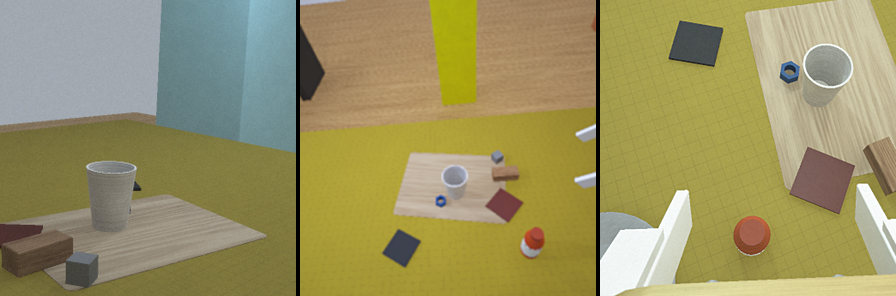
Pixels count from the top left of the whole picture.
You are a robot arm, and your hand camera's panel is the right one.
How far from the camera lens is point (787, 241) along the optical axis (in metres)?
0.549

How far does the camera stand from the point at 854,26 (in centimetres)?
66.5

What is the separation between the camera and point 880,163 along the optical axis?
54.9cm

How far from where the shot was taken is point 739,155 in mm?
590

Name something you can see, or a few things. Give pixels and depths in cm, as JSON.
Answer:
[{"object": "cup", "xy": [826, 72], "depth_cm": 60.1}, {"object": "tile", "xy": [822, 180], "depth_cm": 57.0}, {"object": "nut", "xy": [792, 68], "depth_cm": 62.8}, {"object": "block", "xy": [887, 165], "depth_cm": 54.8}, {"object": "bottle", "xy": [752, 235], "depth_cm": 44.2}]

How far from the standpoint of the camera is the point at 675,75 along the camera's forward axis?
25.01 inches

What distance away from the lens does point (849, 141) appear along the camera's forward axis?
59.5 centimetres

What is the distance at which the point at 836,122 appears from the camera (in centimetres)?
60.6

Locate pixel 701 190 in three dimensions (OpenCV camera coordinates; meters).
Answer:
(-0.070, 0.065, 0.574)

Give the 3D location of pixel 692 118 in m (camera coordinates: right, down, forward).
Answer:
(-0.091, -0.049, 0.610)

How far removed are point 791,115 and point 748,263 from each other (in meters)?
0.244

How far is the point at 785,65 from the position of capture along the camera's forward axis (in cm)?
62.0
